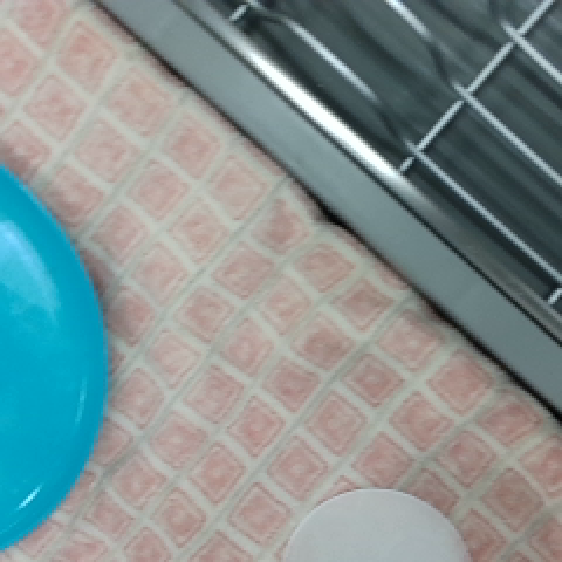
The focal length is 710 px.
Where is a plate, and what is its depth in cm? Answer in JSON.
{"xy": [26, 357], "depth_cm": 26.5}
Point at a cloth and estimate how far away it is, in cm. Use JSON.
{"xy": [286, 378], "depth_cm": 26.8}
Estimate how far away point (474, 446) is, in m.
0.263
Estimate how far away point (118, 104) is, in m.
0.250
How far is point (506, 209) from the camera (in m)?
0.317
